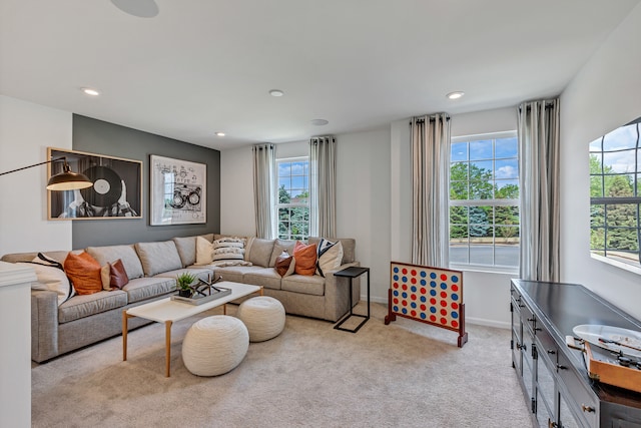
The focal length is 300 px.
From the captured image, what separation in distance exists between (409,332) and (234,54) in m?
3.16

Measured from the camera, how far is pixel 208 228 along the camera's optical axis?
547 cm

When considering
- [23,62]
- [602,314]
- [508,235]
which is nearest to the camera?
[602,314]

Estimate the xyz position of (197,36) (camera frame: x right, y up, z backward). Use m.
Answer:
(-0.83, 1.19, -1.99)

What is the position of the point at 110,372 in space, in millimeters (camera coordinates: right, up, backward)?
(-1723, -1299, -2432)

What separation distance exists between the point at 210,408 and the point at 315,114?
308 centimetres

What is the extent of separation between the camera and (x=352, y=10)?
5.71 ft

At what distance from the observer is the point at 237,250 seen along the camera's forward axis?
4781mm

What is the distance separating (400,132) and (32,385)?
4353 millimetres

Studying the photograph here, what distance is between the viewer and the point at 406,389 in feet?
7.27

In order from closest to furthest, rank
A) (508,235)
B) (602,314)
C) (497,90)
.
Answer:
(602,314) → (497,90) → (508,235)

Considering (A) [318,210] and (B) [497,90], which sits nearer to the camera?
(B) [497,90]

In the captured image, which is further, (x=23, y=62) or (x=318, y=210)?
(x=318, y=210)

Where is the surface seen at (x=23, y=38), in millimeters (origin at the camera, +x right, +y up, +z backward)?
(-2005, 1183, -1999)

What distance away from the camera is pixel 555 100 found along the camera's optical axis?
3.02m

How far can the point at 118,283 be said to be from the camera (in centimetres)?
325

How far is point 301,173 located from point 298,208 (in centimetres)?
60

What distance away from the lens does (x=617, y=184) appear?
5.90ft

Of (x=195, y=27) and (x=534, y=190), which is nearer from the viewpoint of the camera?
(x=195, y=27)

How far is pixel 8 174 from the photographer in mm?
3033

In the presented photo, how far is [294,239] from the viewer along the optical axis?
16.9 ft

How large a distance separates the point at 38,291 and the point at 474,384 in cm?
376

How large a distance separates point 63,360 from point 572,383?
365 cm
